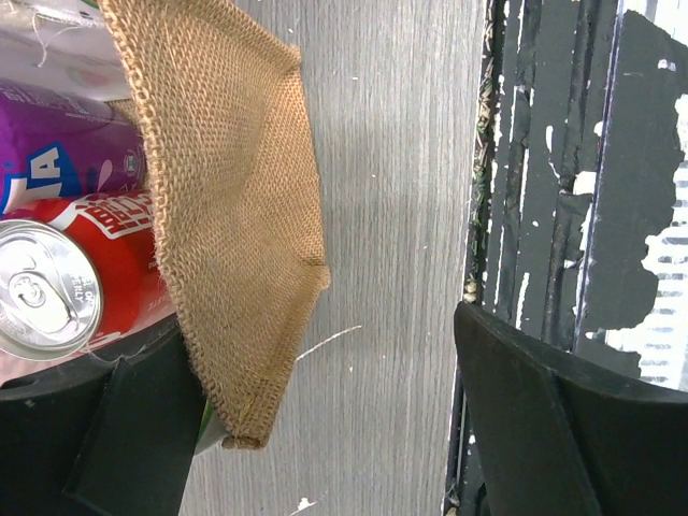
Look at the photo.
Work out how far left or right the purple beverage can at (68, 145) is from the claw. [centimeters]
12.1 centimeters left to line up with the purple beverage can at (68, 145).
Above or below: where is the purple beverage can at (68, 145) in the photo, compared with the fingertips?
In the photo, the purple beverage can at (68, 145) is above the fingertips.
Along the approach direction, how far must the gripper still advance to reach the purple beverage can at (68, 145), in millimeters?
Still 75 millimeters.
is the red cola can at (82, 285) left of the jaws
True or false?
True
